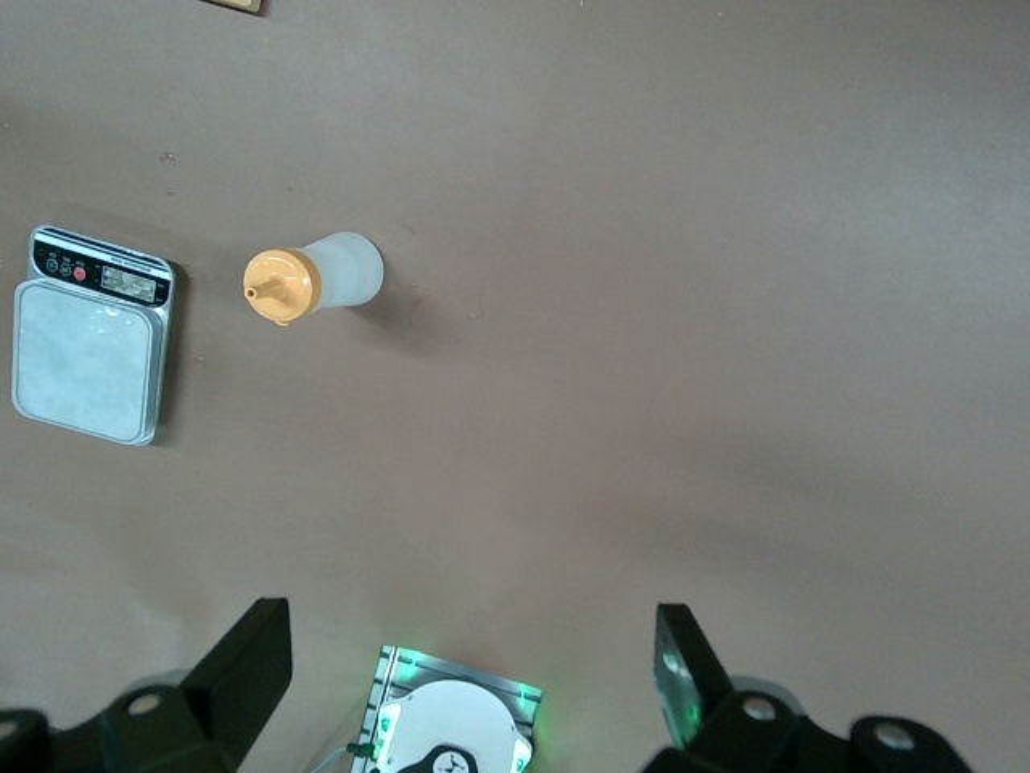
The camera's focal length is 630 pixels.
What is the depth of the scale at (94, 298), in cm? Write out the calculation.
Physical size ~ 19.5 cm
Edge pixels: (76, 429), (101, 242)
Apparent size = sqrt((101 - 76)**2 + (429 - 242)**2) = 189 px
Distance = focal length * physical size / apparent size = 630 * 19.5 / 189 = 65.0 cm
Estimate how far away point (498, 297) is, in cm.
60.7
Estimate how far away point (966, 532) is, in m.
0.63
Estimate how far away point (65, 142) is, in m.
0.60
